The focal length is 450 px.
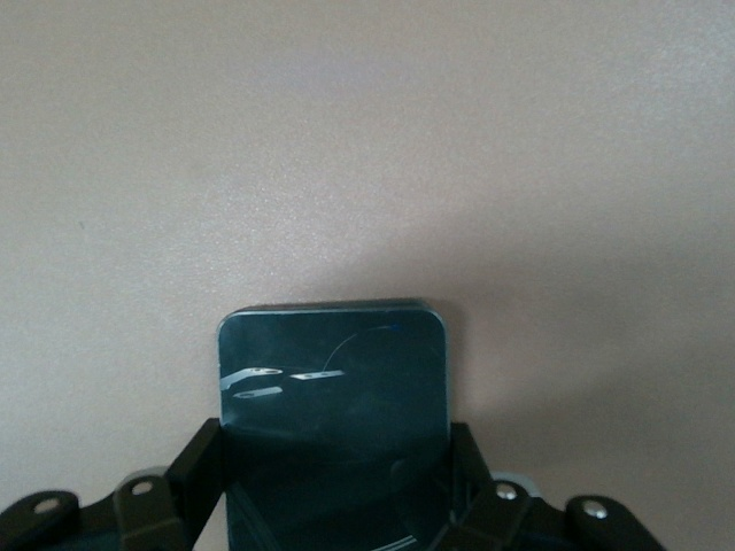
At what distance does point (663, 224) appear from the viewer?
14.1cm

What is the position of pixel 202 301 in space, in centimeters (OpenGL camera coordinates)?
(-6.0, -0.9, -15.9)

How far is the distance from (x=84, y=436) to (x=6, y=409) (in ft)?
0.110

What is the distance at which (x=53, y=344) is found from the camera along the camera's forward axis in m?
0.166

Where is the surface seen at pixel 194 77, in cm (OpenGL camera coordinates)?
(-6.3, 7.2, -15.9)

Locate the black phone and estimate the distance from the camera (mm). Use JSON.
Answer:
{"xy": [333, 386], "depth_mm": 139}

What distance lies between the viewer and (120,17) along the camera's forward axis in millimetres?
162

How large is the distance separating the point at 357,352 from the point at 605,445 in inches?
3.41

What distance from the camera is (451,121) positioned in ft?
0.488

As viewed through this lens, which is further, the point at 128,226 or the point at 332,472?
the point at 128,226

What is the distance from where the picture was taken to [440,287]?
14.9cm

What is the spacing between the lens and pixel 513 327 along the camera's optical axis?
147mm

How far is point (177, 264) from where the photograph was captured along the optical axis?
160mm

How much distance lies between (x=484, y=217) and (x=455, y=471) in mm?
80

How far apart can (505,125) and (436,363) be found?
0.267ft

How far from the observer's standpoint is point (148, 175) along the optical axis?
0.161 metres
